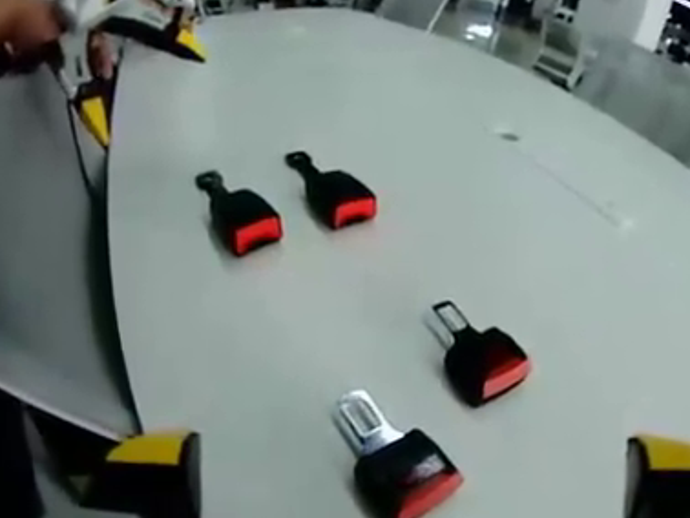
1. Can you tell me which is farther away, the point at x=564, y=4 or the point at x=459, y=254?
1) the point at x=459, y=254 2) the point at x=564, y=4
2
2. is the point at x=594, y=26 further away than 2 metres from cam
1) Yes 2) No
1
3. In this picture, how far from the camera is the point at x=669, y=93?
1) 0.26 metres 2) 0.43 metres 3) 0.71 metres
3
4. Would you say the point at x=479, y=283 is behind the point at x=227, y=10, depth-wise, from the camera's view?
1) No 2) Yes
1
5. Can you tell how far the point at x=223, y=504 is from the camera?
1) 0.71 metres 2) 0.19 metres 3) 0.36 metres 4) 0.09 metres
2
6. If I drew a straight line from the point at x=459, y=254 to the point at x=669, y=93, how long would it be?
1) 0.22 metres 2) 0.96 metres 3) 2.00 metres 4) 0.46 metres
2
